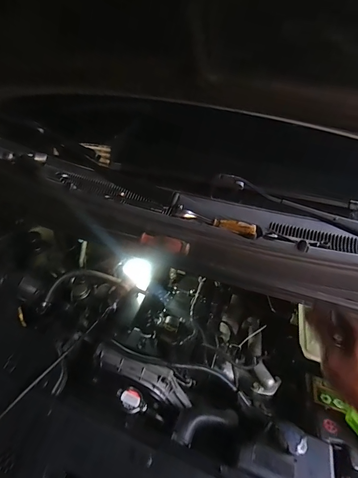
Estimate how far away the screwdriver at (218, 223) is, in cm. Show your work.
Edges: (174, 213), (262, 234)
Real size parallel to the image plane: about 19.4 cm
Apparent size = sqrt((262 - 174)^2 + (234 - 213)^2) = 90 px
Focal length: about 310 px
Distance = focal length * real size / apparent size = 310 * 19.4 / 90 = 66.8 cm
